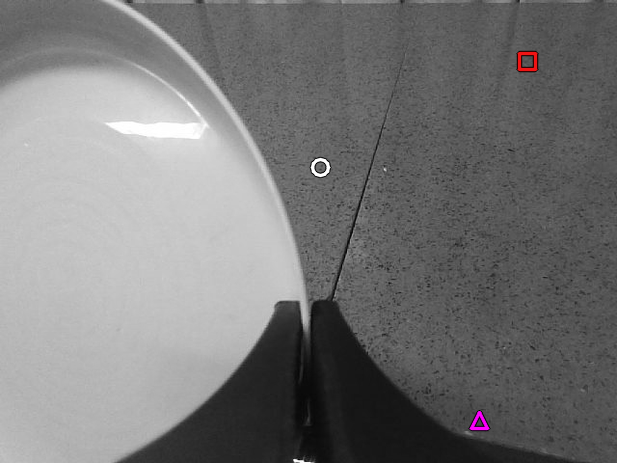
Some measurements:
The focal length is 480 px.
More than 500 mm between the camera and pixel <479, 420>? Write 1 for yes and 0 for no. 0
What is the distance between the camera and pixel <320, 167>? 450 mm
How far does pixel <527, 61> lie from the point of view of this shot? 569 mm
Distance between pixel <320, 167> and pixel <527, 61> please 309 mm
